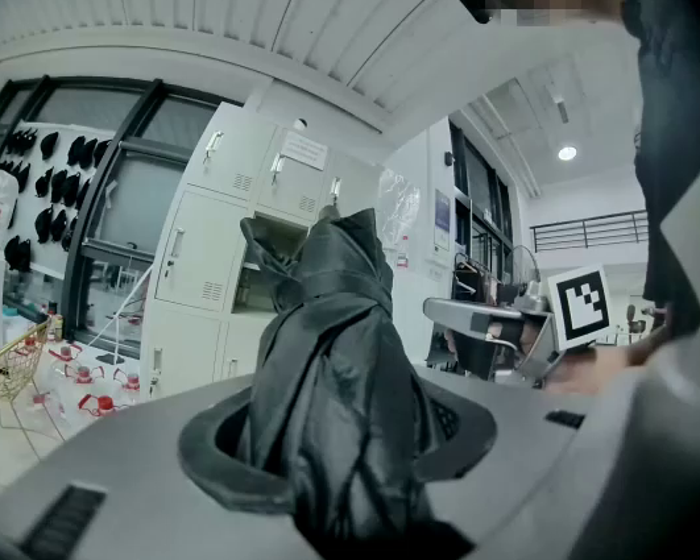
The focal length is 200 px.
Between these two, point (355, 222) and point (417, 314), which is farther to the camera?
point (417, 314)

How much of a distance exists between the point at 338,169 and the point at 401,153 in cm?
137.7

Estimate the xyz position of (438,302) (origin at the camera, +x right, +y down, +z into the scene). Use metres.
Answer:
(0.098, 0.026, 0.216)

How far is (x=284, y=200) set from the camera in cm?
77.7

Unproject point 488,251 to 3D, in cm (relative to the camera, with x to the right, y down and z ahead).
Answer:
(283.2, -54.1, 364.8)

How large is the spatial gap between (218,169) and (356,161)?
0.707 meters

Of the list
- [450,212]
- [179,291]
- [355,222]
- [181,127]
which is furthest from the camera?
[450,212]

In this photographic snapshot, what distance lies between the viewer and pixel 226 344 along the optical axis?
66.0 centimetres

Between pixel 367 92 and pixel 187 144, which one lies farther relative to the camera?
pixel 367 92

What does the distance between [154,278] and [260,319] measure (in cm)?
42.7

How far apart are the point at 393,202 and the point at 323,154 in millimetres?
532

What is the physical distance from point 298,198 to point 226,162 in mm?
347

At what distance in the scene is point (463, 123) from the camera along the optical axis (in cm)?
333.8

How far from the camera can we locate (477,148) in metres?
3.905

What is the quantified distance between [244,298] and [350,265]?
42.01 inches

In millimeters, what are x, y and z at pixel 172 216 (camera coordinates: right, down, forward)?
(-650, -222, 542)

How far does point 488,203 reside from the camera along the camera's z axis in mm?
4026

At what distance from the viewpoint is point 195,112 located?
1.102 metres

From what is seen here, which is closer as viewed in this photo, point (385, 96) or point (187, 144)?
point (187, 144)

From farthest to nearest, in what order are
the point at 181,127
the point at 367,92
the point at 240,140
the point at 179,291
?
the point at 367,92, the point at 181,127, the point at 240,140, the point at 179,291

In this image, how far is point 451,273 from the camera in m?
2.235

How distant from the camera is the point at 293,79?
1148mm

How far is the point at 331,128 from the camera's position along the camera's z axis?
4.714ft
